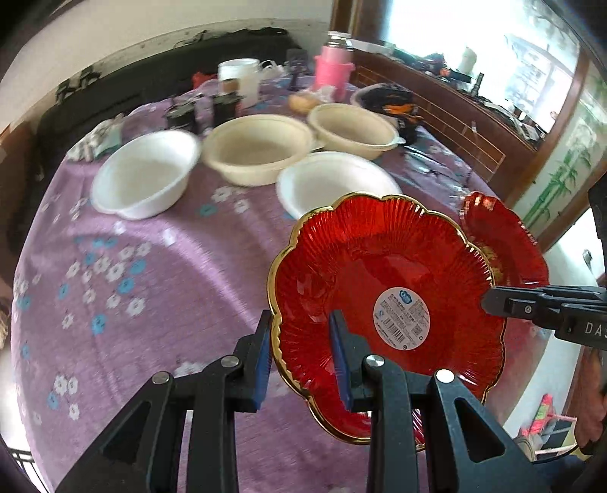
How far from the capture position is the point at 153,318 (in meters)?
0.183

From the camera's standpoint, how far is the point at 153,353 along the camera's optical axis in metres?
0.166

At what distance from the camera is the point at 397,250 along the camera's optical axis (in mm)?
163

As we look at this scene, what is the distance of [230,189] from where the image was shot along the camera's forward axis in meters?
0.276

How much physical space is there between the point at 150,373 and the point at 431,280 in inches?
9.69

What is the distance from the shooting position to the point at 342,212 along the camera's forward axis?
0.483ft

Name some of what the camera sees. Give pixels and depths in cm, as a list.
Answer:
- purple tabletop (152, 266): 21.3 cm

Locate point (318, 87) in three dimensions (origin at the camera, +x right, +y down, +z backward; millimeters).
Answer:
(36, -382, -431)

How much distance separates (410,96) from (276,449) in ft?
2.003

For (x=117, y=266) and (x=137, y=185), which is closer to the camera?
(x=117, y=266)

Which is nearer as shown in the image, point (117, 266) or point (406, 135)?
point (117, 266)

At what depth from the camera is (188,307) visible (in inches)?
7.67

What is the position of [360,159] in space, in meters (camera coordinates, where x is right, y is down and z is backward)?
(0.072, -0.120, -0.267)

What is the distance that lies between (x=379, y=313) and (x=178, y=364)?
6.60 inches

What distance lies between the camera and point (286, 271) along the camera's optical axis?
0.122 meters

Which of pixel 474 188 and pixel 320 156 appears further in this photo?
pixel 474 188

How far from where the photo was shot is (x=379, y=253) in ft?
0.530

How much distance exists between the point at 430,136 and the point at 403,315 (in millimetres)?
471
